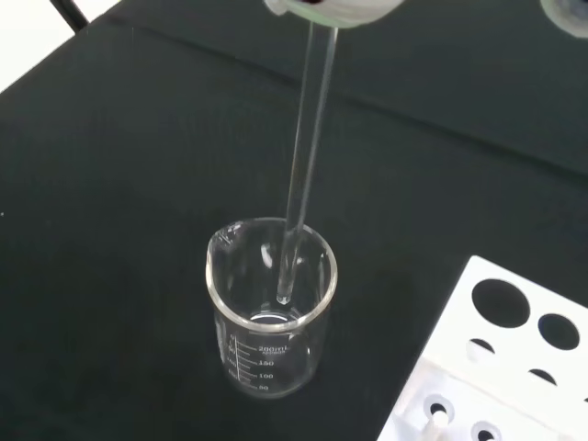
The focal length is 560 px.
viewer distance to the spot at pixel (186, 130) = 19.5 inches.
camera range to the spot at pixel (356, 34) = 23.5 inches.
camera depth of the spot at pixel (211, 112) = 20.1 inches.
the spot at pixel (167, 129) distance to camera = 19.5 inches.
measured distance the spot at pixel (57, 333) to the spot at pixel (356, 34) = 16.4 inches.
